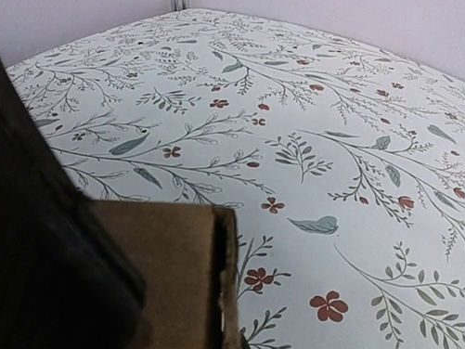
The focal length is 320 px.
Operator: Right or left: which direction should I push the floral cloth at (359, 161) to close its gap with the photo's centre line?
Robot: left
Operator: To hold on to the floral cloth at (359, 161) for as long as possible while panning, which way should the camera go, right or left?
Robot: right
